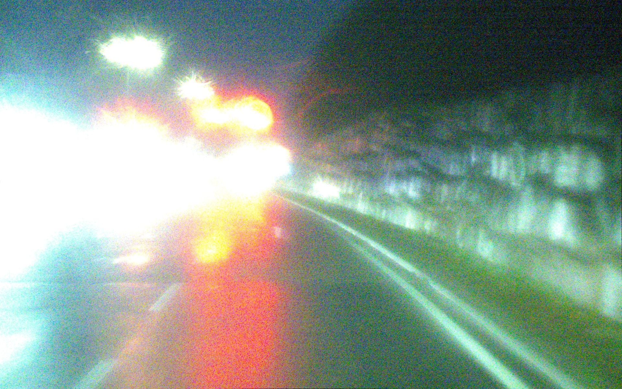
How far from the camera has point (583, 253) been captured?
11967 millimetres

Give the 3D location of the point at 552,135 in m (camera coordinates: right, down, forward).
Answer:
(3.03, -0.67, 13.78)

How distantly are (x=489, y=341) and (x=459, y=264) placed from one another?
659cm

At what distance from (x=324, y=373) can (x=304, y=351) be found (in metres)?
0.93

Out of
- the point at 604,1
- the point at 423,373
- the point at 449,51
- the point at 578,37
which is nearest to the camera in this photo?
the point at 423,373

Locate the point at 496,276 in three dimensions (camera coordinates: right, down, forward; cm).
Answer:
(241, 109, 1428)

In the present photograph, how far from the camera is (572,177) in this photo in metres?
12.7

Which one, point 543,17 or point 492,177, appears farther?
point 543,17

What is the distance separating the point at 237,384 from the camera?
780 centimetres

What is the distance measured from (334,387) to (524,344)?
227 cm

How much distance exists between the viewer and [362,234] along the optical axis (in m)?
25.1

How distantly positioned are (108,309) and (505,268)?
555 centimetres

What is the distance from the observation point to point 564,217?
12.8m

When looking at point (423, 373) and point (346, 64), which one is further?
point (346, 64)

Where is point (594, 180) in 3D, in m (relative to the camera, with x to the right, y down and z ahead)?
(2.94, -0.10, 11.42)

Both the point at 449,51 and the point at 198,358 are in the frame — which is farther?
the point at 449,51

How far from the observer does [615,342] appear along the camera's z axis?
29.2 ft

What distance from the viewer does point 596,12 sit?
71.2ft

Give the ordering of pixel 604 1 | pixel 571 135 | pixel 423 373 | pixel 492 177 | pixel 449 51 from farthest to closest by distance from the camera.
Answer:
pixel 449 51 > pixel 604 1 > pixel 492 177 > pixel 571 135 > pixel 423 373

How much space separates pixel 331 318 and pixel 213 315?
1.19m

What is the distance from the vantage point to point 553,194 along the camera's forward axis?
542 inches

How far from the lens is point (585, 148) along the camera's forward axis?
39.3 ft

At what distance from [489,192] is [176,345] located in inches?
354
